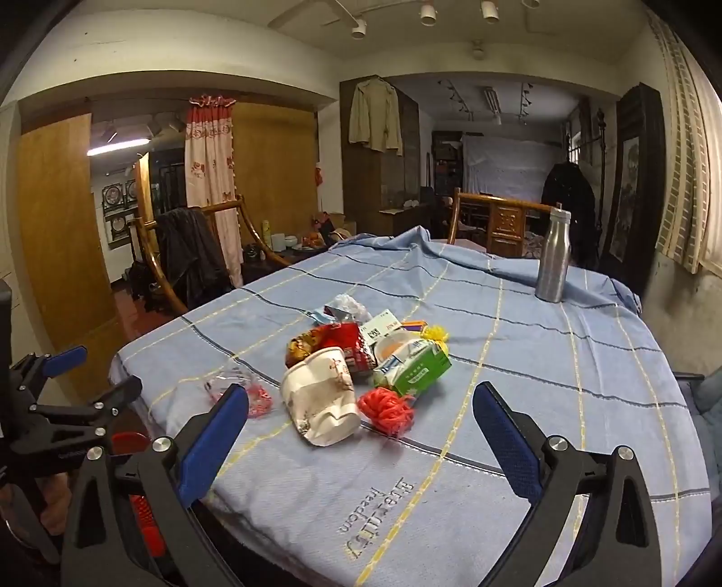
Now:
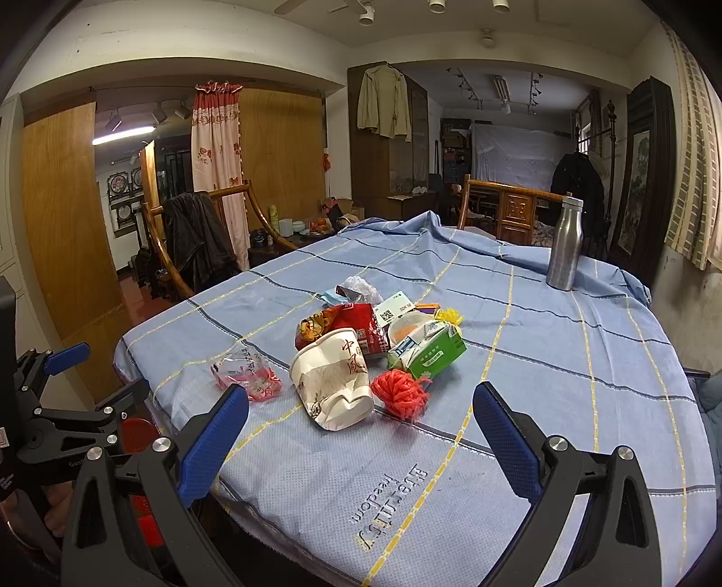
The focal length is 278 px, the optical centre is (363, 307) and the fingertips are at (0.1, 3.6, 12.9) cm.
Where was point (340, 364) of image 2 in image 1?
[328, 382]
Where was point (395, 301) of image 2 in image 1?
[382, 319]
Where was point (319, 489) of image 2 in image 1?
[308, 501]
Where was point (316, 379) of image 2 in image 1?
[305, 397]
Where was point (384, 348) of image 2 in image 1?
[371, 366]
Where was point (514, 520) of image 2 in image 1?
[499, 530]
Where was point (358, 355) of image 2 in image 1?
[344, 373]
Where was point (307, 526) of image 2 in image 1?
[297, 537]
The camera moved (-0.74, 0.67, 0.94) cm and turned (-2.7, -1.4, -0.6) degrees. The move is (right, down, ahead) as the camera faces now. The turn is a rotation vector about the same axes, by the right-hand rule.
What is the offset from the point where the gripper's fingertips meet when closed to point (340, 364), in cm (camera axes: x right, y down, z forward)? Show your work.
Match in image 1: (328, 382)
Lens distortion: small
Corrected for the turn = (328, 382) rotated by (2.7, 1.4, 0.6) degrees = (335, 368)
Shift in x = 335 - 340 = -5 px, too small to triangulate
Depth ~ 27.3 cm
Right of the camera = (x - centre x) * depth / focal length = (340 - 363) * 27.3 / 278 = -2.3 cm
Down from the camera = (y - centre y) * depth / focal length = (364 - 307) * 27.3 / 278 = 5.6 cm
Offset = (right, down, depth) - fingertips = (-2.3, 5.6, 27.3) - (0.1, 3.6, 12.9) = (-2.4, 2.0, 14.4) cm
Between the fingers? no
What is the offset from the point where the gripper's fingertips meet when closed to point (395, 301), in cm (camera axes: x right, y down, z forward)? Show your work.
Match in image 1: (382, 319)
Lens distortion: small
Corrected for the turn = (382, 319) rotated by (2.7, 1.4, 0.6) degrees = (389, 306)
Shift in x = 389 - 395 = -6 px, too small to triangulate
Depth ~ 36.1 cm
Right of the camera = (x - centre x) * depth / focal length = (395 - 363) * 36.1 / 278 = 4.2 cm
Down from the camera = (y - centre y) * depth / focal length = (301 - 307) * 36.1 / 278 = -0.8 cm
Offset = (right, down, depth) - fingertips = (4.2, -0.8, 36.1) - (0.1, 3.6, 12.9) = (4.1, -4.4, 23.2) cm
Between the fingers? no
